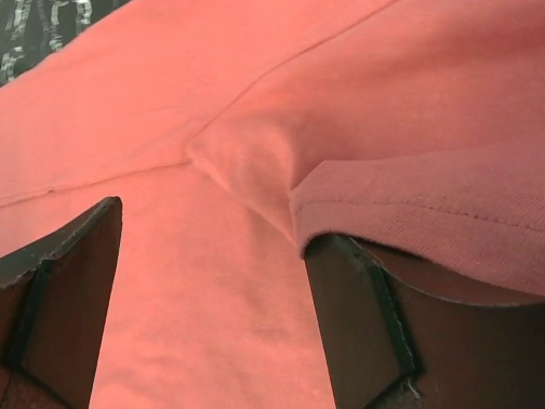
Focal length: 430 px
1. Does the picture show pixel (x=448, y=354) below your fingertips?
Yes.
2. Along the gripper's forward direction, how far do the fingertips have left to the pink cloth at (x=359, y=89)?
That'd be 6.4 centimeters.
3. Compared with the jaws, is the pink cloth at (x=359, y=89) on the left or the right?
Right for the pink cloth at (x=359, y=89).
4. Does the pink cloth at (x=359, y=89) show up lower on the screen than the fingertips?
No.
